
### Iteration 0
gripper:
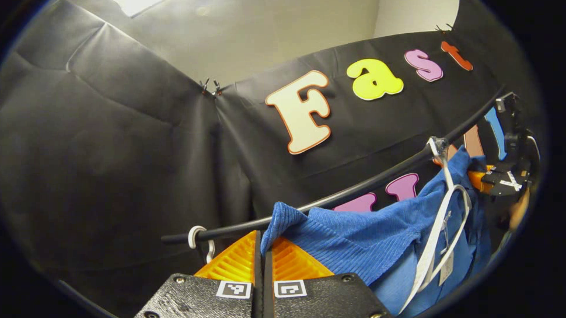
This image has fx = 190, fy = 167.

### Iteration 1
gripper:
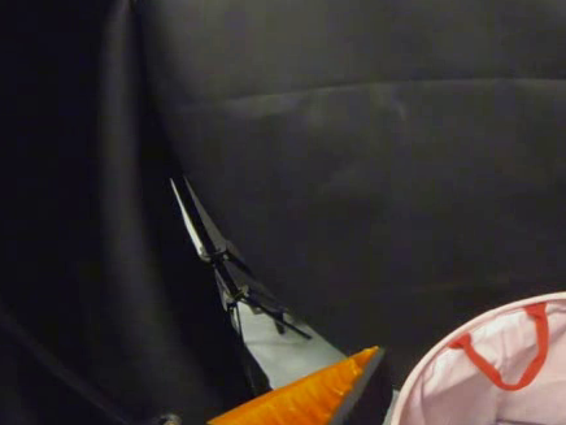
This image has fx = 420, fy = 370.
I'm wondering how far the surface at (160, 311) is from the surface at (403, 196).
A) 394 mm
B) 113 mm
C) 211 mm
A)
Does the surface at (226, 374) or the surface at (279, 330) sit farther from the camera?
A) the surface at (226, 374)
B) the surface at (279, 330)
B)
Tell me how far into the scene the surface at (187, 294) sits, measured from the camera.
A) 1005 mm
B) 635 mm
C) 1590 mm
B)
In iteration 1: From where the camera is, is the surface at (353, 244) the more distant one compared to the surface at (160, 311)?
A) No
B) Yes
B)
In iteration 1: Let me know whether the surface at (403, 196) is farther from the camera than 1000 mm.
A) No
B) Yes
A)
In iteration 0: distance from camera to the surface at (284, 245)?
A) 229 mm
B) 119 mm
B)
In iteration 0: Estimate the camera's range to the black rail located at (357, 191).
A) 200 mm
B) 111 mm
A)
